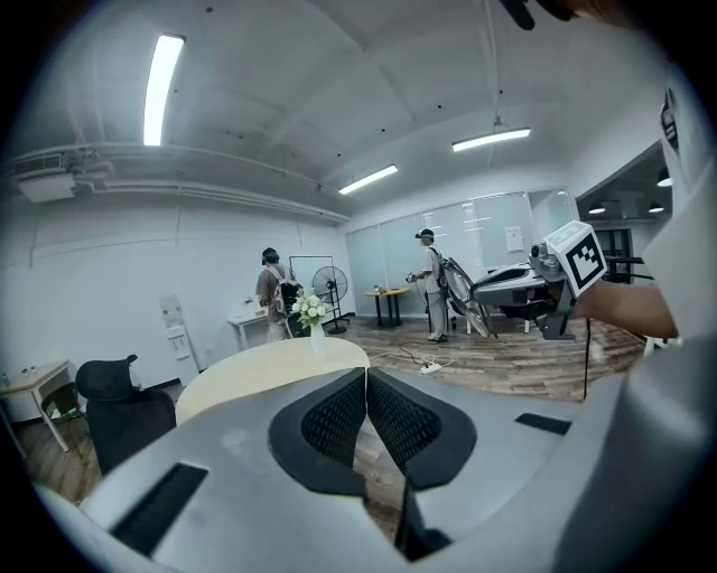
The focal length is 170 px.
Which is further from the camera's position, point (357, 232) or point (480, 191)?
point (357, 232)

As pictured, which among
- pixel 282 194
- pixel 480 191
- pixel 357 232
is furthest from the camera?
pixel 357 232

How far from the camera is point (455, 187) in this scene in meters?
2.98

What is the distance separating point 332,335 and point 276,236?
7.810 feet

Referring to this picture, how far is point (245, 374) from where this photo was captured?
2.431ft

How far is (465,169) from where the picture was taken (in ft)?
9.14

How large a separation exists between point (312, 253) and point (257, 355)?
10.836ft

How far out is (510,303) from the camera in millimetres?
186

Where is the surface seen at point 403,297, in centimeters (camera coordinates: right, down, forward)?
(98.1, 24.5, 390.2)

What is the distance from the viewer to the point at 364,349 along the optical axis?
8.244 ft

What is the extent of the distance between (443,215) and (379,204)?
62.83 inches

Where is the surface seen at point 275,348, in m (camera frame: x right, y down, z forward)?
(-0.623, 0.444, 1.093)

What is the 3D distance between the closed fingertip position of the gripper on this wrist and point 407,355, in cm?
228.8

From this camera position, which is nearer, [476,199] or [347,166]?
[476,199]

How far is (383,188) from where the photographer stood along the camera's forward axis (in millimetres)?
3859

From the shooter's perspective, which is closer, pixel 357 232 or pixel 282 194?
pixel 282 194

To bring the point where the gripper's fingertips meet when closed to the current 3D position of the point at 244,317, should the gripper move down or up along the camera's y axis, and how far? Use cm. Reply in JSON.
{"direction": "down", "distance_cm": 45.6}

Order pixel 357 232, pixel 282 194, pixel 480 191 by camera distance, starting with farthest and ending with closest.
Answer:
pixel 357 232 → pixel 282 194 → pixel 480 191

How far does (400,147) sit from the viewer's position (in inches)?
110.32

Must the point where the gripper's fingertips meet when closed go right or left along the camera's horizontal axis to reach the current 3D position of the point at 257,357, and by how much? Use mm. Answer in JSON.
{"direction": "left", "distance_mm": 692}

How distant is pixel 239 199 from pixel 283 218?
1.17 meters

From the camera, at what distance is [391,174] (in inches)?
144.48

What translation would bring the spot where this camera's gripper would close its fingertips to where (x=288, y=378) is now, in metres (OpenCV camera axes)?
(-0.359, 0.387, 0.600)

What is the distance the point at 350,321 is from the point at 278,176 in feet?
12.48

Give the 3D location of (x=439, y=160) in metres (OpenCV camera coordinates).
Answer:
(1.708, -2.792, 3.023)

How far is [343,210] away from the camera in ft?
15.13

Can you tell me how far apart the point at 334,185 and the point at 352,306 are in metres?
3.35
